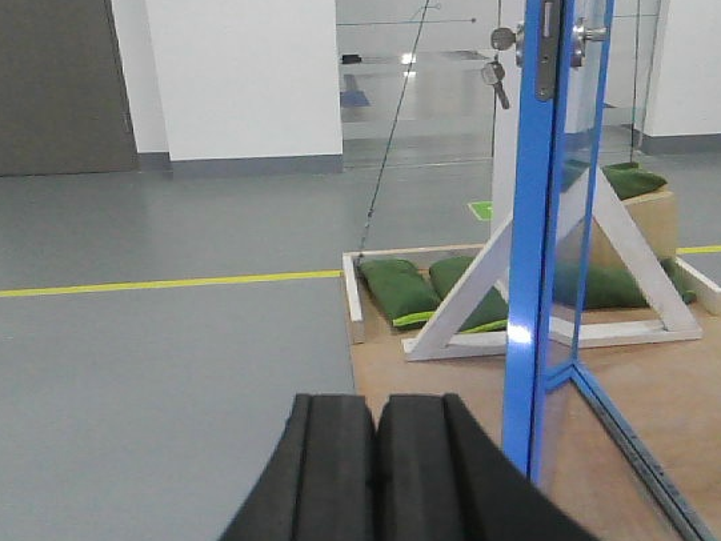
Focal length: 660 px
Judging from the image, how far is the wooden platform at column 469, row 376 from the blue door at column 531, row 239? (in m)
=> 0.960 m.
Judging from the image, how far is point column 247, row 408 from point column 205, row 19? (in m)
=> 2.545 m.
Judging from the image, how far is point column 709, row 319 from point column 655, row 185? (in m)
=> 0.465 m.
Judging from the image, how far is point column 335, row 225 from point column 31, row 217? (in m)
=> 1.497 m.
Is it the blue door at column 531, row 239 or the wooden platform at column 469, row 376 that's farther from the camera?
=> The wooden platform.
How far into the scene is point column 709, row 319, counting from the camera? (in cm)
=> 198.7 cm.
